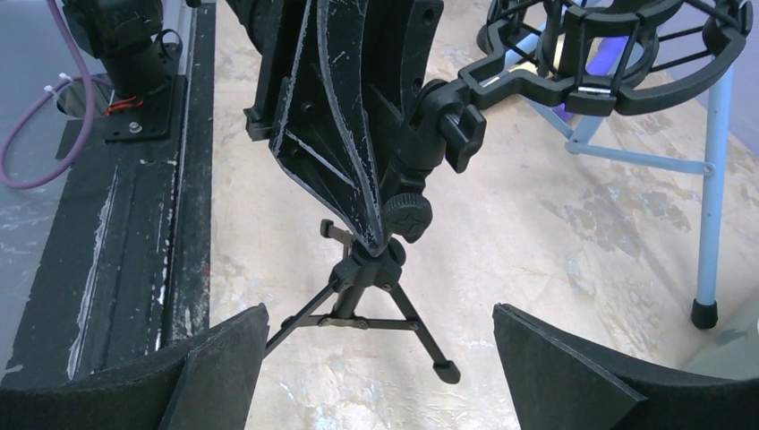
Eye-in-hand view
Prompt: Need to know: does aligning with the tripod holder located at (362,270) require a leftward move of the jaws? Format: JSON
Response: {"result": true}

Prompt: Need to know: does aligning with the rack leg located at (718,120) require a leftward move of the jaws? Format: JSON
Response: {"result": false}

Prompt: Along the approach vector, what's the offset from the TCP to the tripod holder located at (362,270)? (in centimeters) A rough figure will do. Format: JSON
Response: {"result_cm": 6}

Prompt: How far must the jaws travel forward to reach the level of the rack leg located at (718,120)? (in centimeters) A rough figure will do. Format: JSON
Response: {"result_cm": 19}

